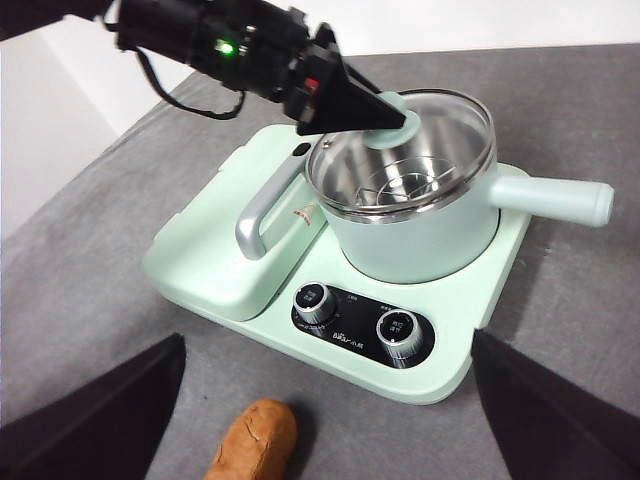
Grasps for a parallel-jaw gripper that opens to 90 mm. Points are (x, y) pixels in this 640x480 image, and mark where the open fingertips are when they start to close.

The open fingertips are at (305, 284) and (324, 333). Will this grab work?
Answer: Yes

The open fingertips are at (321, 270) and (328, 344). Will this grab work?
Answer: No

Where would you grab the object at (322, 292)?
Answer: [[284, 291], [343, 335]]

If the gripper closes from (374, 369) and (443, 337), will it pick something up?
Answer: No

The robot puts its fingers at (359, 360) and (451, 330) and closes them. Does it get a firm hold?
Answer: Yes

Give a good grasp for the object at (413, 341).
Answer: [[369, 349], [433, 323]]

